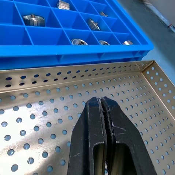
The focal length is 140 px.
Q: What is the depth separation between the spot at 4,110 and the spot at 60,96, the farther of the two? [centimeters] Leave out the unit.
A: 4.3
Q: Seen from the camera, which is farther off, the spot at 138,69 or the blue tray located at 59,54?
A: spot at 138,69
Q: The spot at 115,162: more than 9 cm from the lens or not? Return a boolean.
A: false
